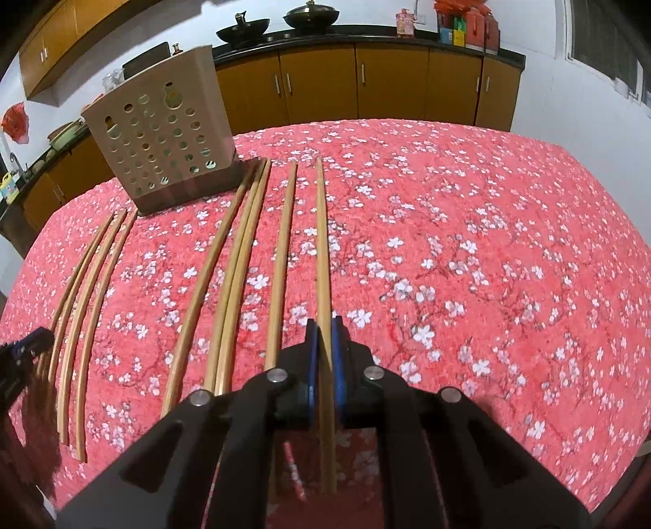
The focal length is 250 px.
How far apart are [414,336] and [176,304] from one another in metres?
0.151

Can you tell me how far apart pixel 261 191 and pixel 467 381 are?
20.8cm

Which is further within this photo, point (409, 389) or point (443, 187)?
point (443, 187)

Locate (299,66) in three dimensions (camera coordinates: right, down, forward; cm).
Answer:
(-12.3, -98.0, 93.8)

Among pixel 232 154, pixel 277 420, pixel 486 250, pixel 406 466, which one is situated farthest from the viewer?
pixel 232 154

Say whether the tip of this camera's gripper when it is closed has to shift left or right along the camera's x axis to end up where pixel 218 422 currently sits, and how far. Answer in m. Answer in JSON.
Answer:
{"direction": "left", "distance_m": 0.032}

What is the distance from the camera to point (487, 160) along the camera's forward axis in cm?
23.9

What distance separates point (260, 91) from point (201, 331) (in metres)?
1.300

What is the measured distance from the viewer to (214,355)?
123 mm

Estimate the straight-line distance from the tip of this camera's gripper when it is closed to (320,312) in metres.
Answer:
0.013

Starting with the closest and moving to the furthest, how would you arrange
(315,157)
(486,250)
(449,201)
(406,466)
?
(406,466) < (486,250) < (449,201) < (315,157)

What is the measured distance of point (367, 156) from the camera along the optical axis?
0.244 meters

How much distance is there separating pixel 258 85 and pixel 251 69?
99 millimetres

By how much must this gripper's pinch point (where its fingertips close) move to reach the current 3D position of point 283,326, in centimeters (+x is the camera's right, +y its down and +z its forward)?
(-2.4, -0.3, 0.5)

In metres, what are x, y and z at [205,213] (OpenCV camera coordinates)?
(-0.109, -0.048, 0.207)

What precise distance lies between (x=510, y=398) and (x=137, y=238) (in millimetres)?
320

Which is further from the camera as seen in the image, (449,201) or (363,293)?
(449,201)

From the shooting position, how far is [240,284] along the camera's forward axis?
0.149m

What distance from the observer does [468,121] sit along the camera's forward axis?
4.010ft

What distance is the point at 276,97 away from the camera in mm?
1058

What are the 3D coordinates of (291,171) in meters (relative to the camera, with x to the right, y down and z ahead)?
(-0.033, -0.091, 0.230)

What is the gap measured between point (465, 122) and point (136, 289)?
177.7cm

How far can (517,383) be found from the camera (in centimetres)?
9.5

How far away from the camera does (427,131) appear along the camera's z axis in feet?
0.949

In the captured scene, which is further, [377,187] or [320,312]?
[377,187]

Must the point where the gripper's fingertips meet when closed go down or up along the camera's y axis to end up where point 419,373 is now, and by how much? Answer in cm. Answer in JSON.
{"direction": "down", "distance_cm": 1.8}

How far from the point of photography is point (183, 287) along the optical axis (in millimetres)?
156
